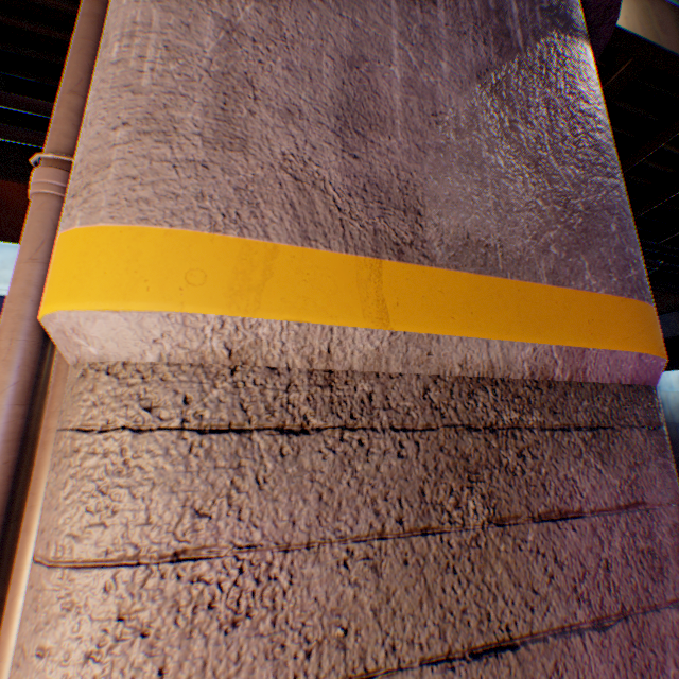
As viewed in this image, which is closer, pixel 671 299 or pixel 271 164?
pixel 271 164

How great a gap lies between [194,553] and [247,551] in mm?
162

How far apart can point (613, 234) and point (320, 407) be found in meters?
2.06

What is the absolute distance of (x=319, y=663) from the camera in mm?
1095

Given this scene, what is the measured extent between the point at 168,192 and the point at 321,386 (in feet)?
3.05

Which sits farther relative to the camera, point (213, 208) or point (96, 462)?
point (213, 208)

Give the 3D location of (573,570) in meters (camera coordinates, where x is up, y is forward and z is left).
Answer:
(-0.99, 1.46, -1.01)

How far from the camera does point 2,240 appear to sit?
6422 millimetres

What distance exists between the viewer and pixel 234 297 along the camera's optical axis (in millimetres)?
1233

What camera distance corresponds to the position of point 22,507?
52.2 inches

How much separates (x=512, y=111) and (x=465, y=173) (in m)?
0.66

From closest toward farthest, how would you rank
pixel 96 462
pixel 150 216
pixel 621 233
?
1. pixel 96 462
2. pixel 150 216
3. pixel 621 233

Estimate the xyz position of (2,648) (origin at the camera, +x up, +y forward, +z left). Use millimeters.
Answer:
(-1401, 1538, 1526)

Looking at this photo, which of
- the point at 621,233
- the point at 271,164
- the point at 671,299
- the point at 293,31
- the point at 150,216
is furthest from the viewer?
the point at 671,299

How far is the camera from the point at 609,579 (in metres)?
1.51

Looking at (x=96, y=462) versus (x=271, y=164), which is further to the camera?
(x=271, y=164)

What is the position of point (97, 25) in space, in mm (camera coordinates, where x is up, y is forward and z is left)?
(1672, 1811, 1293)

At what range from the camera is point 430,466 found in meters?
1.37

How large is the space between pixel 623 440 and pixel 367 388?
1416mm

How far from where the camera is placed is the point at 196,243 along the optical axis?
1241 mm

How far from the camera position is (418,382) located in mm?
1448

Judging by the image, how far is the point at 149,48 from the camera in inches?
55.9

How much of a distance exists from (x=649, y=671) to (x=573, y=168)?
2.53m
